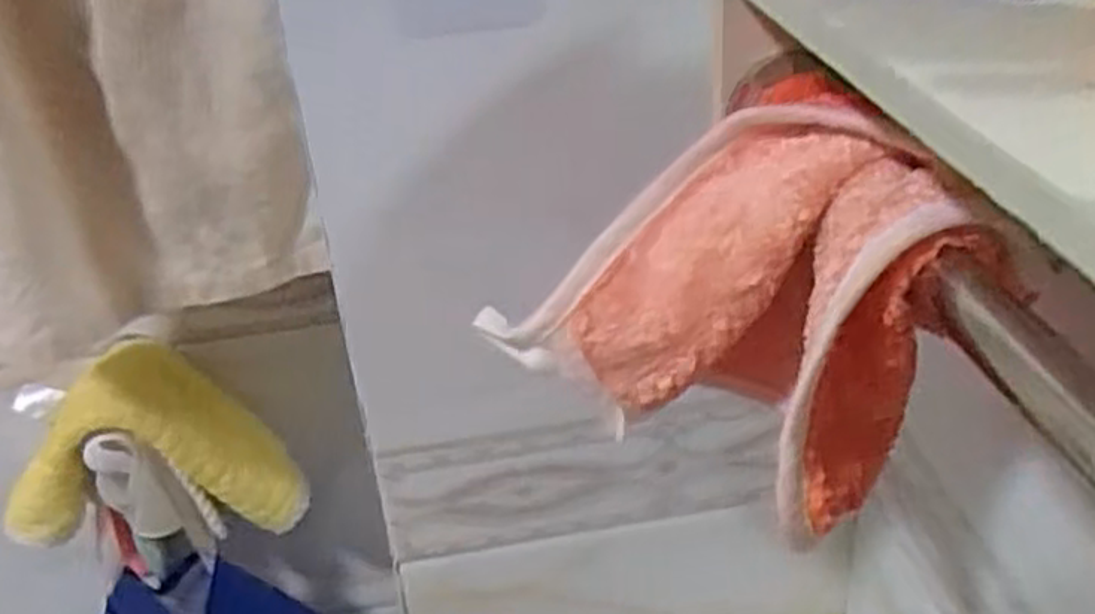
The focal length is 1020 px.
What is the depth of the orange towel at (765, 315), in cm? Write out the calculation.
Edge pixels: (878, 116), (621, 432)
Real span ≈ 13.1 cm
Span in the image = √((878 − 621)² + (432 − 116)²) = 407 px
Distance = focal length × real span ÷ span in the image = 1020 × 13.1 ÷ 407 = 32.8 cm
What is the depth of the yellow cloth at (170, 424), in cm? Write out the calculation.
Edge pixels: (7, 501), (309, 485)
Real span ≈ 22.1 cm
Span in the image = √((309 − 7)² + (501 − 485)²) = 302 px
Distance = focal length × real span ÷ span in the image = 1020 × 22.1 ÷ 302 = 74.6 cm
